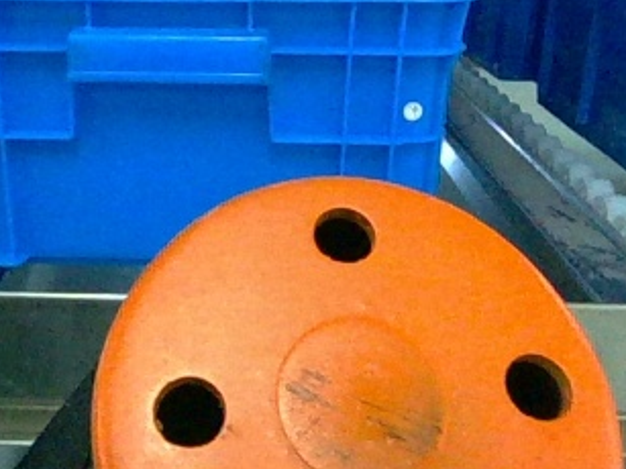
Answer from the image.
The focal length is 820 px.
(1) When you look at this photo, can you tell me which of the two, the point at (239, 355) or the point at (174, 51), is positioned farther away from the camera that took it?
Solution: The point at (174, 51)
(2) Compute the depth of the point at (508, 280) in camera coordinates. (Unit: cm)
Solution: 7 cm
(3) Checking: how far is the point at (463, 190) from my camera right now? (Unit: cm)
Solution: 65 cm
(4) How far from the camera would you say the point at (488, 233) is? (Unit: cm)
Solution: 8 cm
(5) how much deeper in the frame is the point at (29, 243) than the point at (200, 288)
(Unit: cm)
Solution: 39 cm
